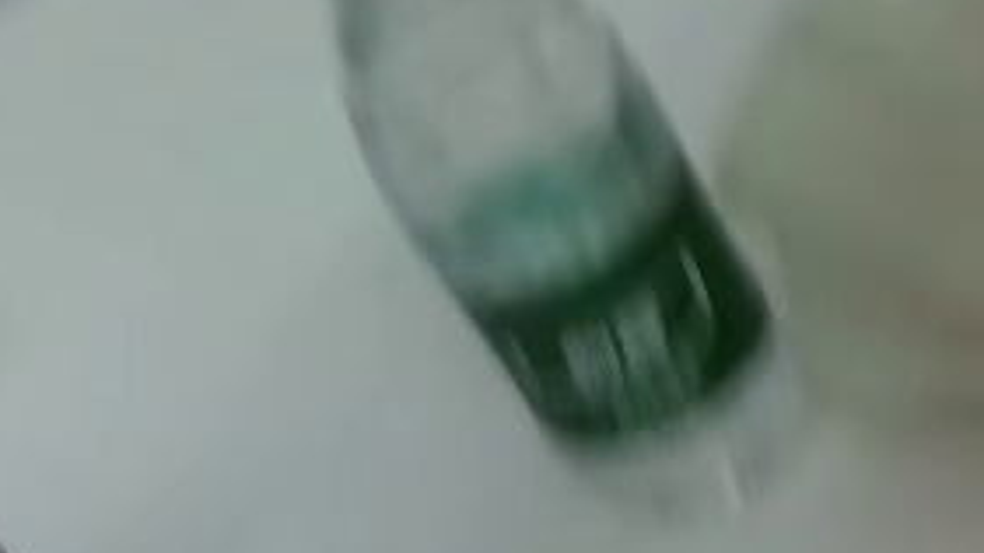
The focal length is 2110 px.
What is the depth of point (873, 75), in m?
0.501
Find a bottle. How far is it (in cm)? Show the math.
Location: (579, 222)
Edges: (411, 239), (653, 84)
Apparent span = √((653 − 411)² + (239 − 84)²) = 287 px
Actual span ≈ 5.9 cm
Distance from the camera = focal length × actual span ÷ apparent span = 2110 × 5.9 ÷ 287 = 43.4 cm
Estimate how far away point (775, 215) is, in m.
0.460
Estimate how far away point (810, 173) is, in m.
0.474
